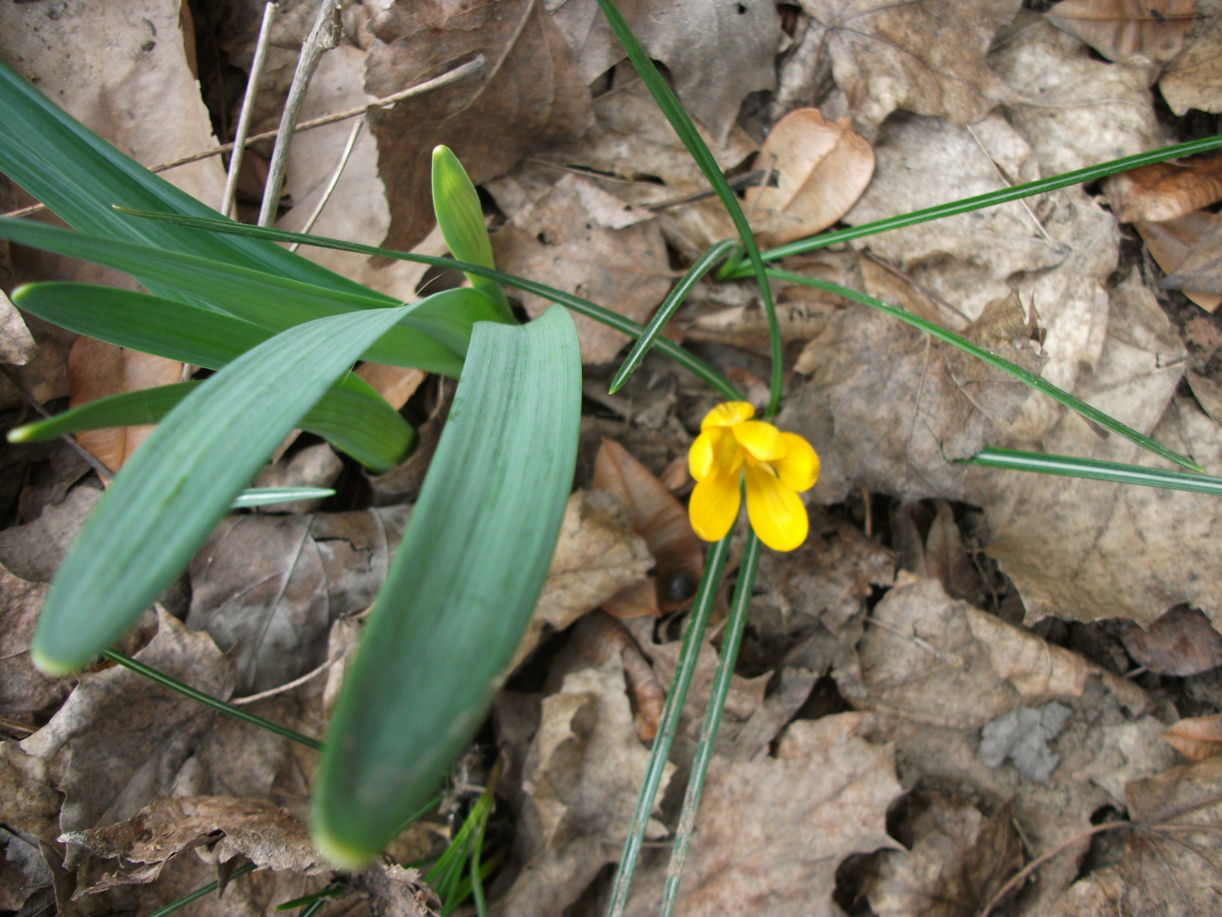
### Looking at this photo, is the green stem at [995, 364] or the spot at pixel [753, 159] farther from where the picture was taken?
The spot at pixel [753, 159]

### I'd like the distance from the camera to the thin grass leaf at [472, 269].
Approx. 133 mm

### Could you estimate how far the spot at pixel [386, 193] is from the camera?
Approx. 163 mm

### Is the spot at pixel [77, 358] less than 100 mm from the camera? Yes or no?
No

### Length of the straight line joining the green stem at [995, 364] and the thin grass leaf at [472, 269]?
Approx. 93 mm

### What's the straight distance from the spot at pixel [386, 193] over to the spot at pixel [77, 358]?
Approx. 73 mm

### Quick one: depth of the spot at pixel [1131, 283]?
Approx. 164 mm

